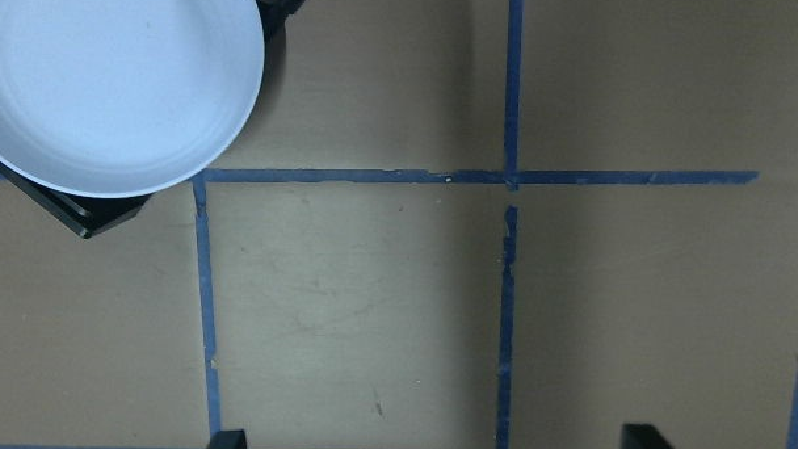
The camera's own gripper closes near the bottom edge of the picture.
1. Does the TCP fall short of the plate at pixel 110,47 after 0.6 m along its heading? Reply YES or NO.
NO.
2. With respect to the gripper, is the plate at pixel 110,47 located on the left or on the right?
Left.
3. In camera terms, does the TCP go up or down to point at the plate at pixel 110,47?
Up.
